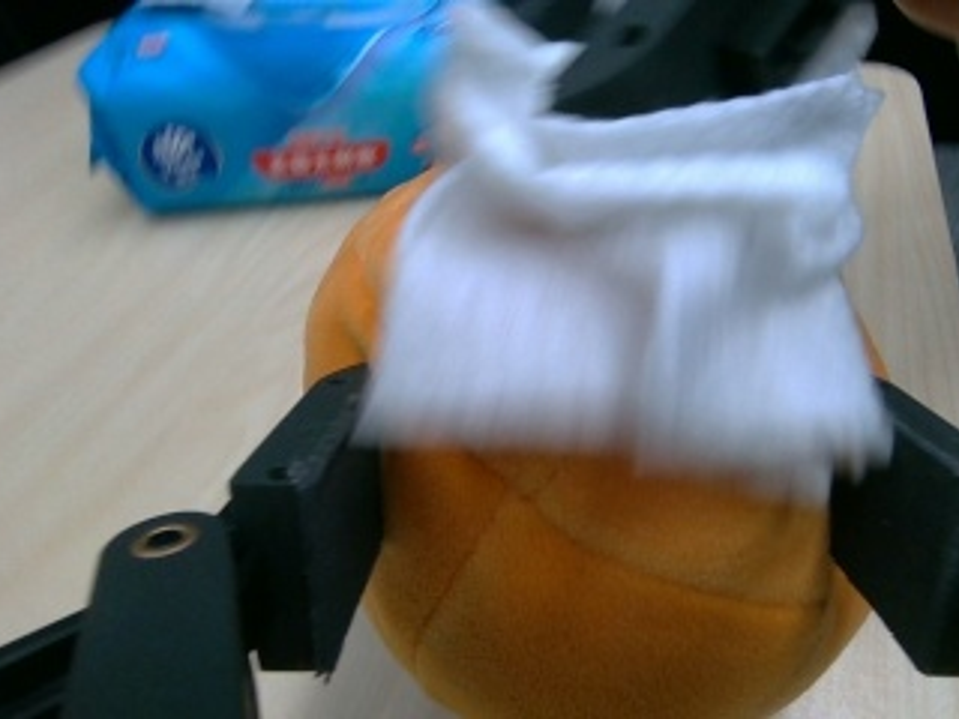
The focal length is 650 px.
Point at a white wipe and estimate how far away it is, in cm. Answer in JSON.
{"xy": [621, 313], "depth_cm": 6.6}
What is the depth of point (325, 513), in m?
0.068
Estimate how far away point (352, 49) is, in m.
0.271
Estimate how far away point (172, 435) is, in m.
0.218
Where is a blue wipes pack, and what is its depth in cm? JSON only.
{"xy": [256, 97], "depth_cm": 27.5}
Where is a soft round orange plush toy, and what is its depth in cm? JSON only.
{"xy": [588, 591], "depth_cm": 7.6}
